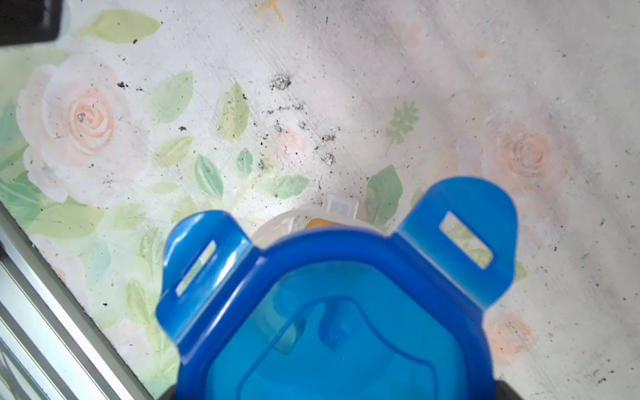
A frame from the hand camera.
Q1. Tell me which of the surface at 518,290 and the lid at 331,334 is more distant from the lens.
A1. the surface at 518,290

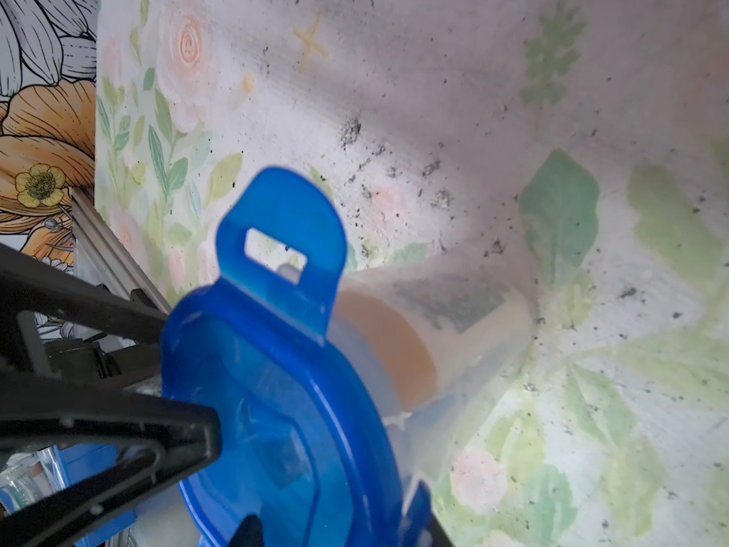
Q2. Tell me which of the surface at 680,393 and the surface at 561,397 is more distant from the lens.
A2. the surface at 561,397

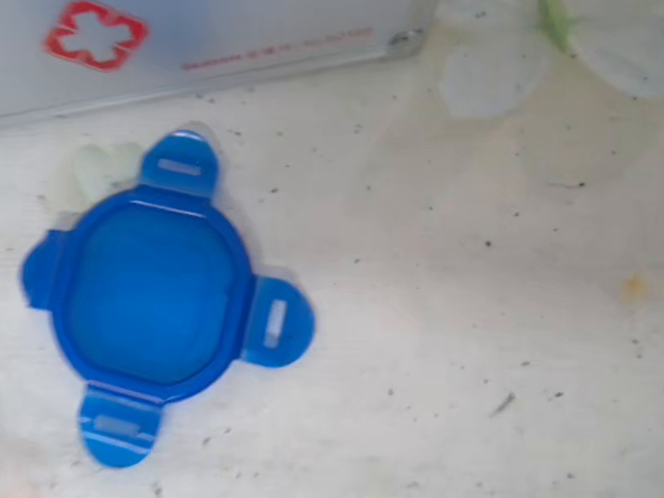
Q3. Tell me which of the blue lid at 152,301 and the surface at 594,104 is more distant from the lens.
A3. the surface at 594,104

